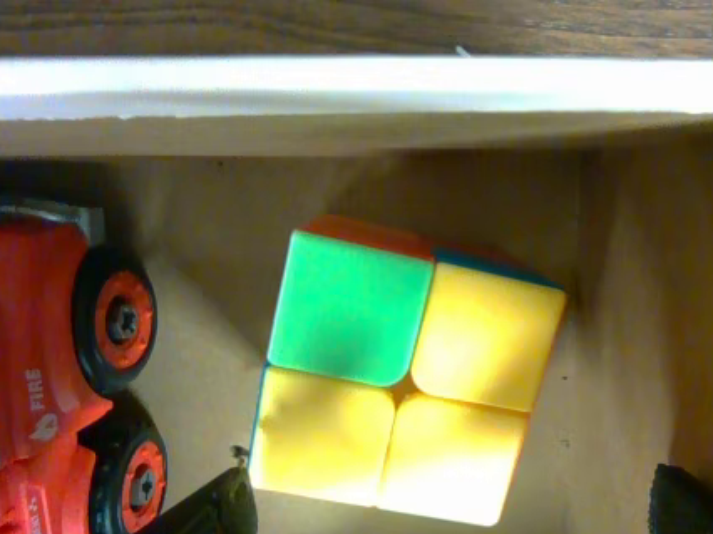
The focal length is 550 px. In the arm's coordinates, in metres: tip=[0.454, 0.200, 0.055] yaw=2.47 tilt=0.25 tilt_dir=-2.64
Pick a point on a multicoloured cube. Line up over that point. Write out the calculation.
Multicoloured cube: pixel (415, 325)
Going straight down, the gripper lands at: (433, 472)
Offset right in the image ~ -0.004 m
Offset up in the image ~ 0.029 m
Image right, in the arm's axes = (cos(yaw), sin(yaw)) = (cos(2.47), sin(2.47)) = (-0.783, 0.622)
Image up, in the arm's axes = (-sin(yaw), cos(yaw)) = (-0.622, -0.783)
Move = offset right * image right + offset up * image up = -0.004 * (-0.783, 0.622) + 0.029 * (-0.622, -0.783) = (-0.015, -0.025) m
New position = tip + move = (0.454, 0.200) + (-0.015, -0.025) = (0.439, 0.175) m
Distance to move = sqrt((-0.015)**2 + (-0.025)**2) = 0.029 m
Lined up before the move (within 0.02 m)? 0.029 >= 0.02, so no
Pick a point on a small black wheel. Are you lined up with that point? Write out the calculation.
Small black wheel: pixel (114, 302)
Going straight down, the gripper lands at: (433, 472)
Offset right in the image ~ -0.070 m
Offset up in the image ~ 0.029 m
Image right, in the arm's axes = (cos(yaw), sin(yaw)) = (cos(2.47), sin(2.47)) = (-0.783, 0.622)
Image up, in the arm's axes = (-sin(yaw), cos(yaw)) = (-0.622, -0.783)
Move = offset right * image right + offset up * image up = -0.070 * (-0.783, 0.622) + 0.029 * (-0.622, -0.783) = (0.037, -0.066) m
New position = tip + move = (0.454, 0.200) + (0.037, -0.066) = (0.491, 0.134) m
Distance to move = sqrt(0.037**2 + (-0.066)**2) = 0.076 m
Lined up (within 0.02 m)? 0.076 >= 0.02, so no
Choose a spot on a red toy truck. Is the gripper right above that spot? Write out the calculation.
Red toy truck: pixel (35, 461)
Going straight down, the gripper lands at: (433, 472)
Offset right in the image ~ -0.077 m
Offset up in the image ~ 0.002 m
Image right, in the arm's axes = (cos(yaw), sin(yaw)) = (cos(2.47), sin(2.47)) = (-0.783, 0.622)
Image up, in the arm's axes = (-sin(yaw), cos(yaw)) = (-0.622, -0.783)
Move = offset right * image right + offset up * image up = -0.077 * (-0.783, 0.622) + 0.002 * (-0.622, -0.783) = (0.059, -0.049) m
New position = tip + move = (0.454, 0.200) + (0.059, -0.049) = (0.513, 0.151) m
Distance to move = sqrt(0.059**2 + (-0.049)**2) = 0.077 m
Lined up (within 0.02 m)? 0.077 >= 0.02, so no
